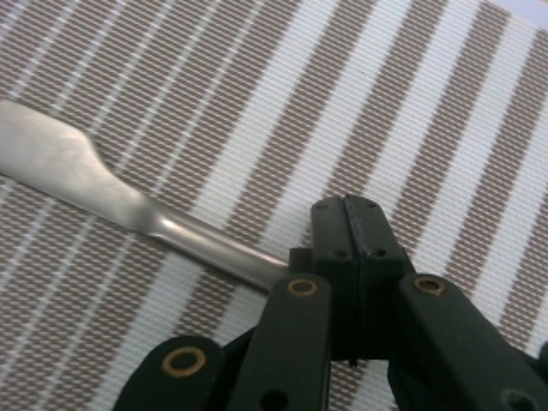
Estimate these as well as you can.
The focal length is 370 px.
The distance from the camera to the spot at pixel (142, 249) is 11 centimeters.
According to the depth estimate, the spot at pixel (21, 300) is 11 centimeters from the camera.
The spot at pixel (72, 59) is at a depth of 12 centimeters.
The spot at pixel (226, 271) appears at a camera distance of 11 centimeters.
